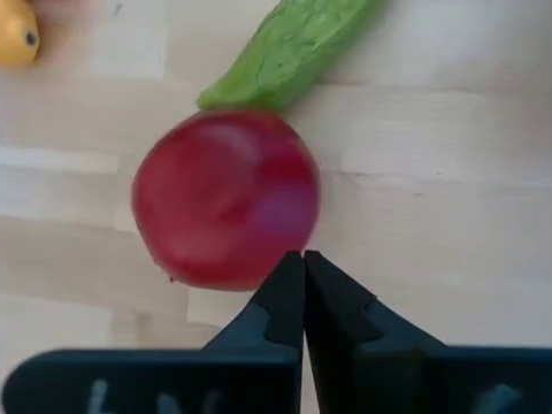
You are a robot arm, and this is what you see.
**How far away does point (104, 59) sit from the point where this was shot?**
roughly 22.6 cm

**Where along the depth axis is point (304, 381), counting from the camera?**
roughly 20.4 cm

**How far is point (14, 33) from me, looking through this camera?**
roughly 20.4 cm

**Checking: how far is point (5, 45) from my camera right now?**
roughly 20.6 cm

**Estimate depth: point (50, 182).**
roughly 23.0 cm

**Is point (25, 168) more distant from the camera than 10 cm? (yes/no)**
yes

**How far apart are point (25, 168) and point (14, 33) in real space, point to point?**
roughly 8.0 cm

